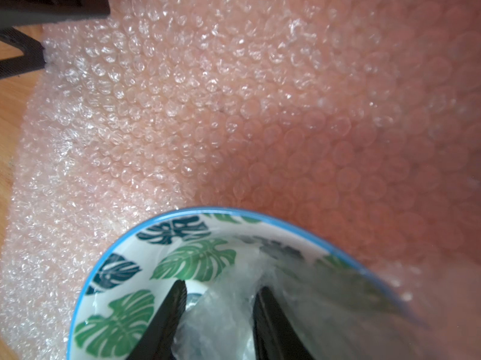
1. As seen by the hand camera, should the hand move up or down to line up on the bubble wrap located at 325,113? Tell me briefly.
I'd say up.
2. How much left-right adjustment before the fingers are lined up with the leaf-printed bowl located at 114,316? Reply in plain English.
5.2 cm to the left to line up with the leaf-printed bowl.
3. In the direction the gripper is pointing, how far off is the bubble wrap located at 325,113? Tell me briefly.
3.2 cm or so.
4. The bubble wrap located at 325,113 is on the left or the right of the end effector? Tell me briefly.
Looks like right.
